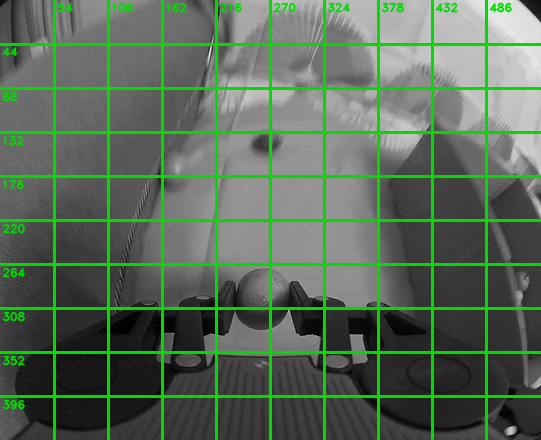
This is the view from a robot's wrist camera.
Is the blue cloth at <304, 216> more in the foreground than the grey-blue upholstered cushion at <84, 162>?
no
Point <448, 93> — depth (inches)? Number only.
16.5
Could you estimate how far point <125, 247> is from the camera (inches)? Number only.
7.6
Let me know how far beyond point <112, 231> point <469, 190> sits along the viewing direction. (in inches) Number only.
1.4
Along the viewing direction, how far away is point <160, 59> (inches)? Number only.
8.0
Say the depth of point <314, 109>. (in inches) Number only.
16.7
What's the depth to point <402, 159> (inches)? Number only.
15.8
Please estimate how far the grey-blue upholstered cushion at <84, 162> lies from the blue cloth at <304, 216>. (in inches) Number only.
9.3
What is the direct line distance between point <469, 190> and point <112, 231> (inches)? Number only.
13.3
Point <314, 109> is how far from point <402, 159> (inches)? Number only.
7.4
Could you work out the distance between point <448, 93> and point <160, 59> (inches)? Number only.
24.2
